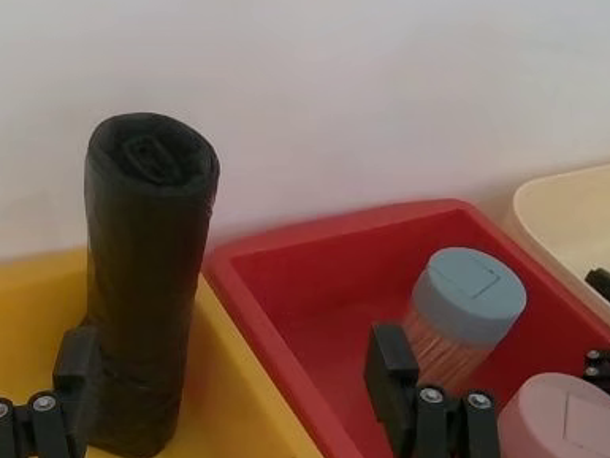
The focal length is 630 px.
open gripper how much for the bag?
0.041 m.

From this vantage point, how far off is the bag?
0.222 m.

